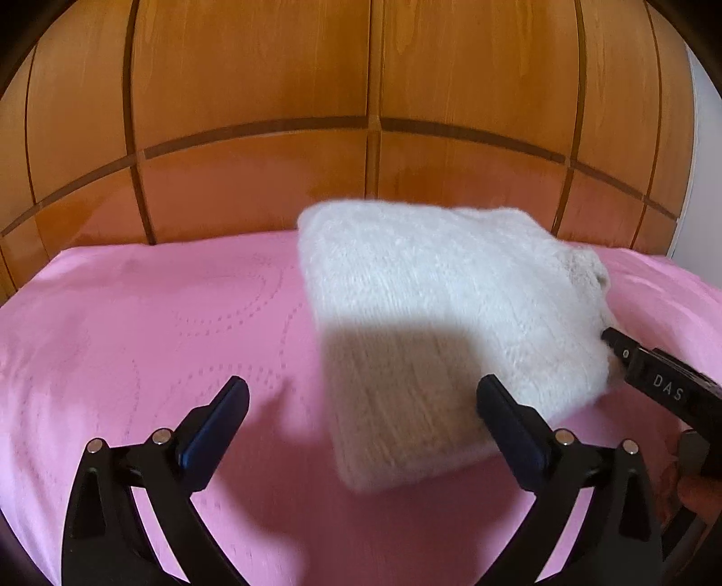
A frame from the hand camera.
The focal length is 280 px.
[INFO] the spot at [205, 182] vs the spot at [223, 287] nearer: spot at [223, 287]
[INFO] farthest of the spot at [213, 412] and the spot at [282, 111]: spot at [282, 111]
[INFO] depth at the spot at [218, 305] (inches): 9.7
[INFO] distance camera to the spot at [187, 212] (inches): 13.9
[INFO] depth to the spot at [297, 144] (inches): 12.8
[INFO] distance between the spot at [187, 212] and the spot at [223, 287] (inches): 7.6
